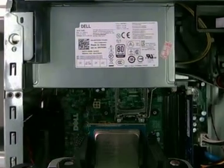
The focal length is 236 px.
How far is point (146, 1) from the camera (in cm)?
21.6
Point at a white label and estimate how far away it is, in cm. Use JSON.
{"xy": [104, 53], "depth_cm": 22.1}
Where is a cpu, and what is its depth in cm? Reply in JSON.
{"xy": [117, 154], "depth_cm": 15.1}
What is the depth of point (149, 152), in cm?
13.2
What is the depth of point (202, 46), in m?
0.374
